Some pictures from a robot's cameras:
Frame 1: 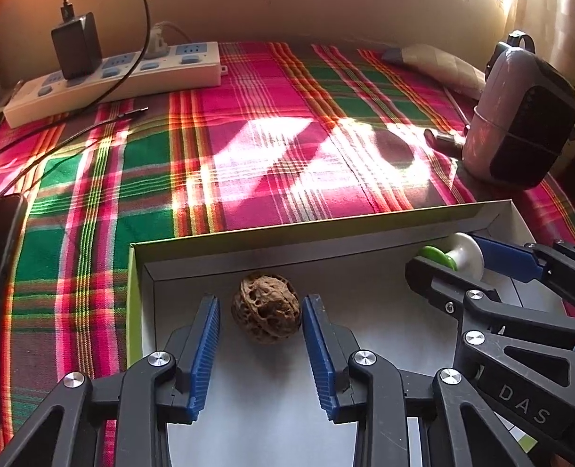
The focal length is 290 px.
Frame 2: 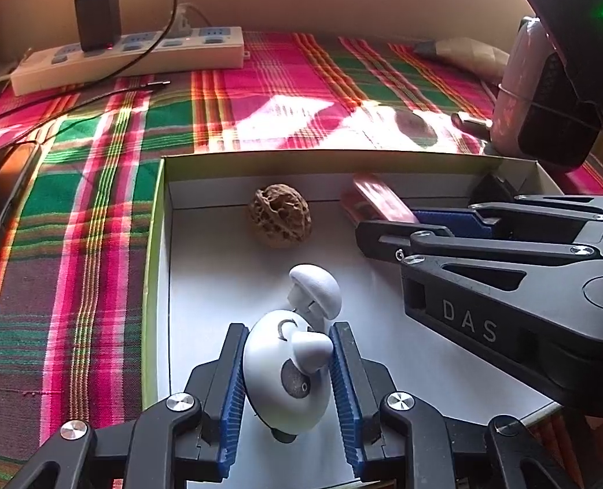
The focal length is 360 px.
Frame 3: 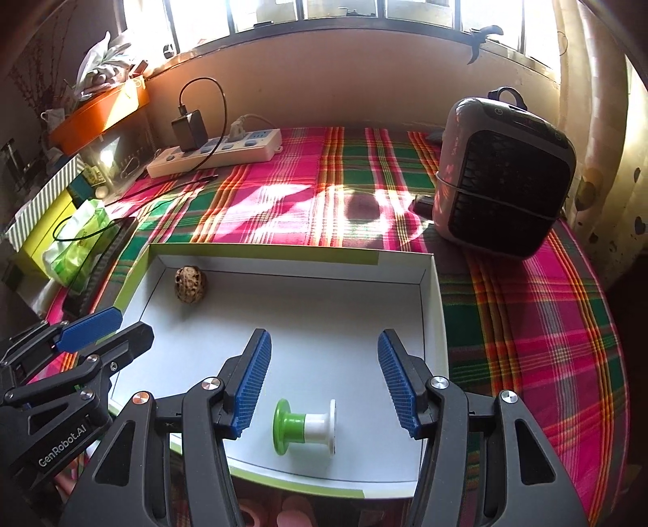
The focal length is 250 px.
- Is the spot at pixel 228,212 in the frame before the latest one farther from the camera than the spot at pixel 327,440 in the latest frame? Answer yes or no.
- yes
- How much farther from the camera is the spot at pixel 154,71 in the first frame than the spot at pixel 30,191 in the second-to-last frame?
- 4.5 cm
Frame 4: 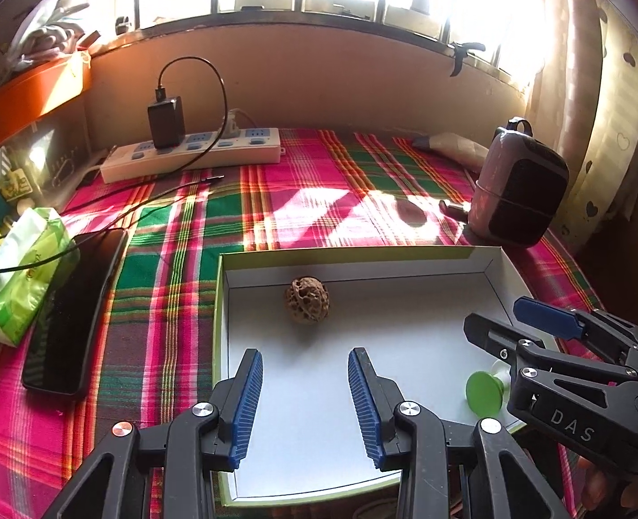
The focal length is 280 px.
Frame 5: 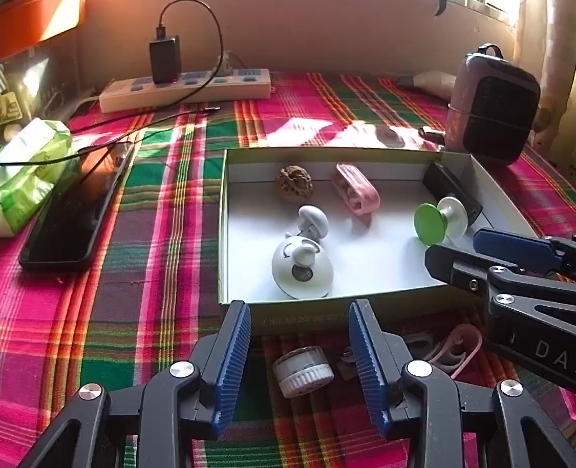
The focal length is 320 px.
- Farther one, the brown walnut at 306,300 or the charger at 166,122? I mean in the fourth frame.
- the charger
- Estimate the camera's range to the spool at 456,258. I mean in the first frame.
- 13.6 cm
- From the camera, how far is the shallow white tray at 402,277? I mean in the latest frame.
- 20.7 cm
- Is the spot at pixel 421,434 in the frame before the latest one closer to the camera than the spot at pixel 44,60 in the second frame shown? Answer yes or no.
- yes
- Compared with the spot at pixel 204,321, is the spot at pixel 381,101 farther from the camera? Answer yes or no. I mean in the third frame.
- yes
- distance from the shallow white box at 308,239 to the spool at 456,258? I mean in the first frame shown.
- 8.1 cm
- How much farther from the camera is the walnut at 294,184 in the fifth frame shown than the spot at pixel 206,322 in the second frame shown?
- 9.6 cm
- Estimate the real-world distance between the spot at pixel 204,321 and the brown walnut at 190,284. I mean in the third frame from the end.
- 3.0 cm
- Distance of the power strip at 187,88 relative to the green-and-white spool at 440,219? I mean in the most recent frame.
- 35.4 cm
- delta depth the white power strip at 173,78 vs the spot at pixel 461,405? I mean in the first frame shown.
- 17.3 cm
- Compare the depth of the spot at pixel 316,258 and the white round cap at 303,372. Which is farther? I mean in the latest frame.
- the spot at pixel 316,258
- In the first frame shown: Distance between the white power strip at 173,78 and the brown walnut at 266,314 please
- 23.4 cm
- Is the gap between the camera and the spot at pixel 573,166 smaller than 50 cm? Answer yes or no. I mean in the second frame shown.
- yes
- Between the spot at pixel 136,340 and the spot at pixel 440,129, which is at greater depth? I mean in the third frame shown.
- the spot at pixel 440,129
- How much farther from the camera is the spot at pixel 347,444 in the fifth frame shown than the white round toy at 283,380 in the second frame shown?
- 3.5 cm
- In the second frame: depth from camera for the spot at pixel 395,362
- 14.0 cm
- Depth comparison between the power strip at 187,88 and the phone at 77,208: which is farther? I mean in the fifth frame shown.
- the power strip
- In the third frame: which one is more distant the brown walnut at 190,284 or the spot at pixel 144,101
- the spot at pixel 144,101
